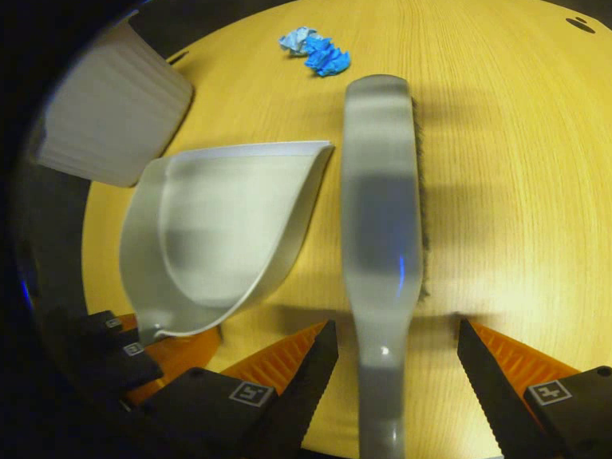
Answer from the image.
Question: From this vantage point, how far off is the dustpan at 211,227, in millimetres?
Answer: 214

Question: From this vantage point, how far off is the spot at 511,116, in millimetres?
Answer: 131

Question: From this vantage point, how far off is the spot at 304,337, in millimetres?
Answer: 125

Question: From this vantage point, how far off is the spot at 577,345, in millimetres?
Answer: 84

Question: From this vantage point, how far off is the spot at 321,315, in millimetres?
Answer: 166

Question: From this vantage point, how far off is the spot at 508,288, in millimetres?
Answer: 118

